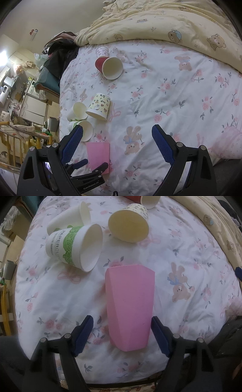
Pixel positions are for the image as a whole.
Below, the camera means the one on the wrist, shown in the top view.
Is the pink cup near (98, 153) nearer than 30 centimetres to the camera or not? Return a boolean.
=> True
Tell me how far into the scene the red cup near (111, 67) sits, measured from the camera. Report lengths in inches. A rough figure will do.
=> 13 inches
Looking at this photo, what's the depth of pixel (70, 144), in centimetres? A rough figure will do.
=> 8 centimetres
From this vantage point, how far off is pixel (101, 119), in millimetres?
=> 297 millimetres
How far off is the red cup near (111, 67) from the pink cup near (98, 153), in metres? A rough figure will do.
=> 0.29 metres
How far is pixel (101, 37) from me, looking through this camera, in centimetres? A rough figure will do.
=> 48 centimetres
